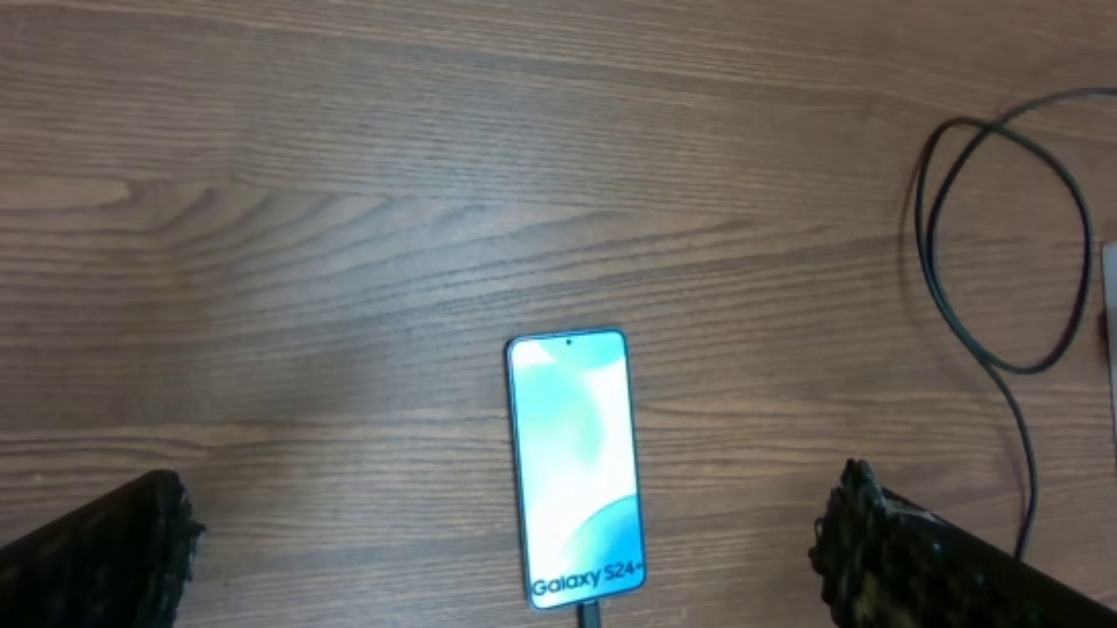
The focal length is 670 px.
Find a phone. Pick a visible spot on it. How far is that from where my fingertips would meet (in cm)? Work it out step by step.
Where the fingertips would meet: at (511, 510), depth ≈ 9.5 cm
Phone: at (569, 373), depth ≈ 39.6 cm
Forward = object depth − fingertip depth = 39.6 − 9.5 = 30.1 cm
Right of the fingertips ≈ 3.1 cm
Down from the fingertips ≈ 2.5 cm
Straight-line distance = √(forward² + right² + down²) = √(30.1² + 3.1² + 2.5²) = 30.4 cm
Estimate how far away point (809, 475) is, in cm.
45.5
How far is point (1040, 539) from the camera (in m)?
0.520
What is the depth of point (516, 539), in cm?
38.8
